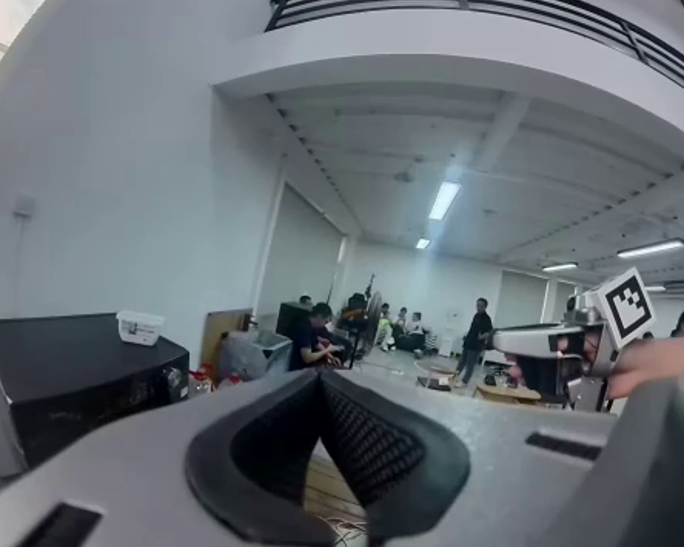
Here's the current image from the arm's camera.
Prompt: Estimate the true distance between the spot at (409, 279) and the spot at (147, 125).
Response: About 5.78 meters, straight-line.

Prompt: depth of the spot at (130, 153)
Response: Approximately 0.88 meters.

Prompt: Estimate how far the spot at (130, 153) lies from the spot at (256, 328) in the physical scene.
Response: Looks like 2.01 meters.

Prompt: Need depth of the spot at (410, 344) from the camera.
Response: The spot at (410, 344) sits about 5.75 meters away.

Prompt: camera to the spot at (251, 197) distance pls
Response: Depth: 2.04 meters.

